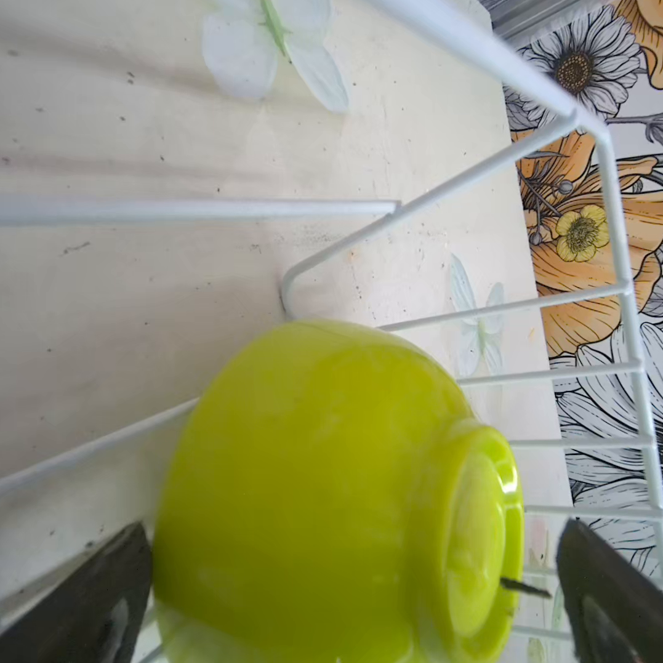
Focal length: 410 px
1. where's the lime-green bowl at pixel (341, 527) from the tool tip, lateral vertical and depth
To get to the lime-green bowl: 0.2 centimeters to the left, 1.5 centimeters up and 0.6 centimeters back.
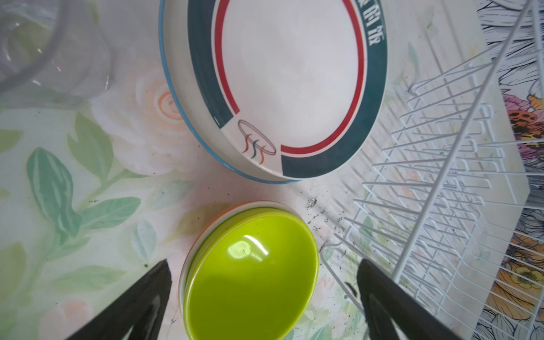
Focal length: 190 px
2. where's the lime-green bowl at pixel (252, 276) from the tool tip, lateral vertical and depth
To get to the lime-green bowl: 1.1 centimeters to the left, 8.6 centimeters down and 5.7 centimeters forward.
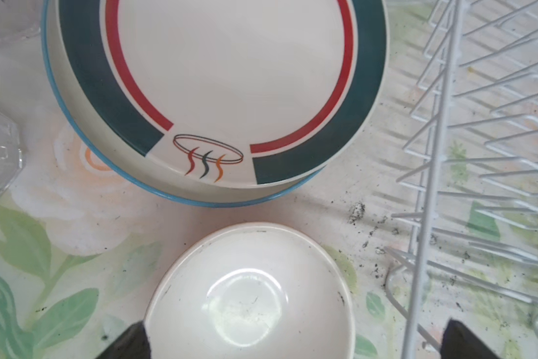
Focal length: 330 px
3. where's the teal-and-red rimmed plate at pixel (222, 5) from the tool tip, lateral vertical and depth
To get to the teal-and-red rimmed plate: 4.8 centimeters to the left, 7.2 centimeters up and 18.5 centimeters forward.
